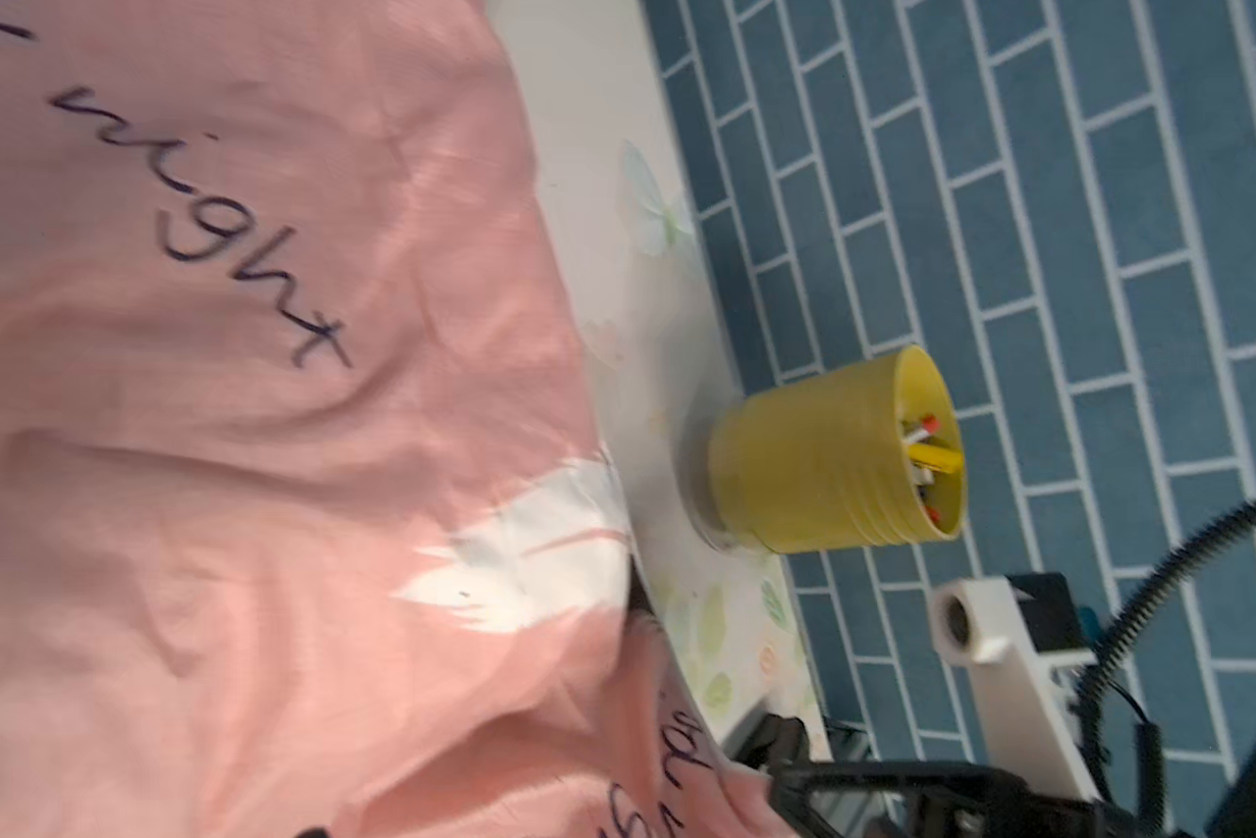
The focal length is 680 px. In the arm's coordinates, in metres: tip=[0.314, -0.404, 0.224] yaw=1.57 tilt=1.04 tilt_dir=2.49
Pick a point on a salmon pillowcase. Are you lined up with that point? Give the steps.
Salmon pillowcase: pixel (63, 478)
Where the gripper would land if it went straight down: (283, 733)
Gap right in the image ~ -0.054 m
Gap up in the image ~ 0.053 m
Image right, in the arm's axes = (cos(yaw), sin(yaw)) = (cos(1.57), sin(1.57)) = (0.001, 1.000)
Image up, in the arm's axes = (-sin(yaw), cos(yaw)) = (-1.000, 0.001)
Move = gap right * image right + gap up * image up = -0.054 * (0.001, 1.000) + 0.053 * (-1.000, 0.001) = (-0.053, -0.054) m
Target = tip + move = (0.314, -0.404) + (-0.053, -0.054) = (0.261, -0.458) m
Distance to move = sqrt((-0.053)**2 + (-0.054)**2) = 0.076 m
Lined up (within 0.02 m)? 0.076 >= 0.02, so no
